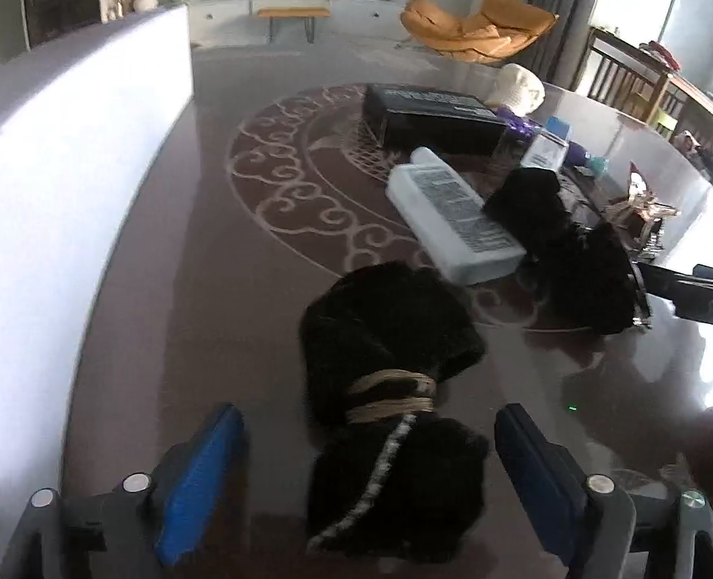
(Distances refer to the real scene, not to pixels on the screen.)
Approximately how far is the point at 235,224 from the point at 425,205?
106mm

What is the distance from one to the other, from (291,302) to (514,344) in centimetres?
10.9

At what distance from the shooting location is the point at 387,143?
262 mm

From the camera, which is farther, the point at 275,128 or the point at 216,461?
the point at 275,128

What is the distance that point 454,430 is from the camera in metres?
0.095

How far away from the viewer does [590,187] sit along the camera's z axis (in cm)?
29.3

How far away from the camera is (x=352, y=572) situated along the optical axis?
0.098 meters

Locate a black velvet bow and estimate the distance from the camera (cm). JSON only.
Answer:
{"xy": [393, 420], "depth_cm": 10.1}

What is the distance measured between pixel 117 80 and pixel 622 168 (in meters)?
0.511

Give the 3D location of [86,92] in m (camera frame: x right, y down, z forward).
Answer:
(-0.132, -0.098, 0.125)

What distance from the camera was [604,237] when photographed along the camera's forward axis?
161 millimetres

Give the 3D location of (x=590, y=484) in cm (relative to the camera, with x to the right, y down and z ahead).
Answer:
(5.5, 4.5, 6.5)

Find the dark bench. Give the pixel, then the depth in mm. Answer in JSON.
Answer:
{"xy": [184, 313], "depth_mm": 158}

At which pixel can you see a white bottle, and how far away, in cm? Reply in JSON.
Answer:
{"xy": [452, 215], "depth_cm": 19.4}

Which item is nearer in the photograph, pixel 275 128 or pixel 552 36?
pixel 275 128

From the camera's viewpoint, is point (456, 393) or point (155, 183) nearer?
point (456, 393)

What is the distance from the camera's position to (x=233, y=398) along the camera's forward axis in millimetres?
135

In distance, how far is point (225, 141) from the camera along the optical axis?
0.850 feet

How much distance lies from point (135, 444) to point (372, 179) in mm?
206

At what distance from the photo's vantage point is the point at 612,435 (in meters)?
0.137
